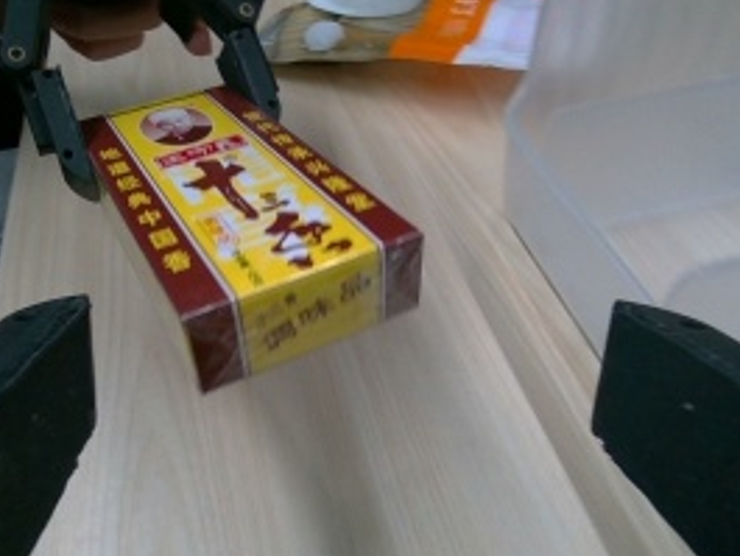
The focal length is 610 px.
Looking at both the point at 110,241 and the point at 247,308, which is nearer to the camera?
the point at 247,308

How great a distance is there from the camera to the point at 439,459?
20.1 centimetres

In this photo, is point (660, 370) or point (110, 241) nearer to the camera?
point (660, 370)

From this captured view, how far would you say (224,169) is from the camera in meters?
0.164

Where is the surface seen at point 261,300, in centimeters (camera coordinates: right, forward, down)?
(-2.3, 12.6, 0.5)

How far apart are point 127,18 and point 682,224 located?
252 mm

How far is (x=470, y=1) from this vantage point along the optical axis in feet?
1.170

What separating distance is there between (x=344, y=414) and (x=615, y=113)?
0.470ft

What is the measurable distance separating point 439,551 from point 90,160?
0.513 ft

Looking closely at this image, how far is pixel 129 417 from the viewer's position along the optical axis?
0.209 metres

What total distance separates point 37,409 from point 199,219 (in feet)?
0.270

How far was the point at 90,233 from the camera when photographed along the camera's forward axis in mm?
276

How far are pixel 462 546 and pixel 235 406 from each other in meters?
0.087

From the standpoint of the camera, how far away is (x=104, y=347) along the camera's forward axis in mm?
231

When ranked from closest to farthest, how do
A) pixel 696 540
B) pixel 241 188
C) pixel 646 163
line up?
pixel 696 540
pixel 241 188
pixel 646 163

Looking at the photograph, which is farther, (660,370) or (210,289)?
(210,289)

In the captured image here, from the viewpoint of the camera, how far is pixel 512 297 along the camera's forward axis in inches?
9.79

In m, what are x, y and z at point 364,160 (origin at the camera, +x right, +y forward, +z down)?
(-0.004, 0.311, -0.059)

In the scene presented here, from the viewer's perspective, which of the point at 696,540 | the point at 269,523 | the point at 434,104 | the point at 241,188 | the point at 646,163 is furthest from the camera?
the point at 434,104

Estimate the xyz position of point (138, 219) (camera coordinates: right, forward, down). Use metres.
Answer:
(-0.058, 0.146, -0.015)

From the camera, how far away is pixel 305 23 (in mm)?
363

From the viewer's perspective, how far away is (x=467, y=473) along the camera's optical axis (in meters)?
0.198

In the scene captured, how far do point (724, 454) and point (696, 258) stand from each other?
0.204m
